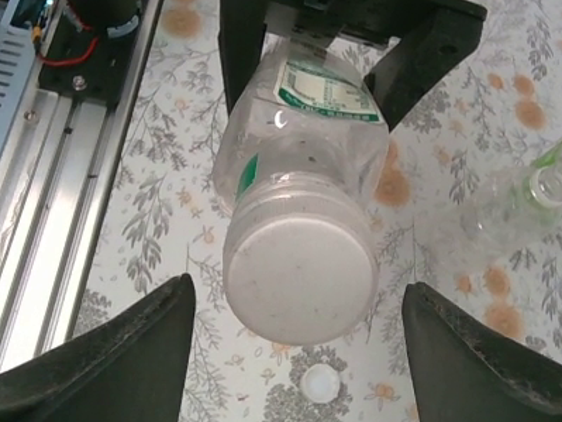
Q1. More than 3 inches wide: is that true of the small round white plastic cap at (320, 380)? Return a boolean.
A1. false

